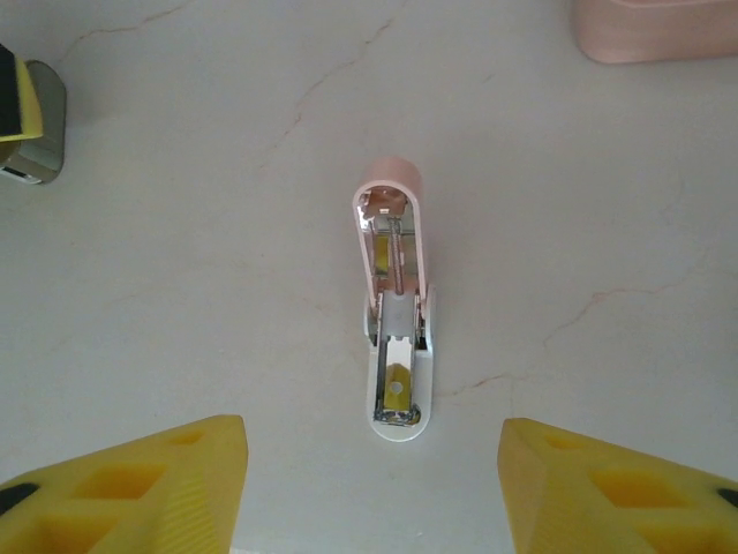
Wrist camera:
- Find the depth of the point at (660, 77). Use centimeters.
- 19.5 centimetres
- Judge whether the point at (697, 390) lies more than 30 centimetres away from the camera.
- no
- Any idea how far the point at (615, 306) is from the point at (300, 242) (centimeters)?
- 14.1 centimetres
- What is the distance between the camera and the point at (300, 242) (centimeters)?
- 21.9 centimetres
